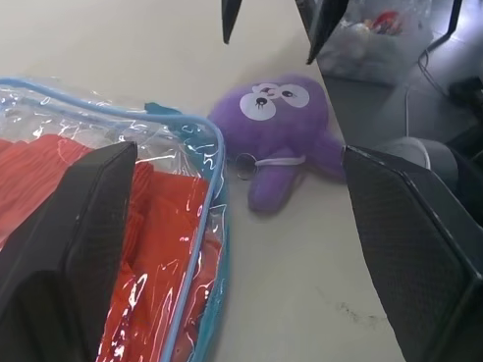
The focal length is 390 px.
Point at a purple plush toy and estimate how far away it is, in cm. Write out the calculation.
Pixel: (274, 120)
Opposite edges: (232, 160), (328, 117)
Apparent size = √((328 − 232)² + (160 − 117)²) = 105 px
True size ≈ 7.8 cm
Distance from the camera = focal length × true size ÷ apparent size = 390 × 7.8 ÷ 105 = 29.0 cm
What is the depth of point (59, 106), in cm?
30.7
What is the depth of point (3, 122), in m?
0.295
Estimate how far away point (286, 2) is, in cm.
42.5
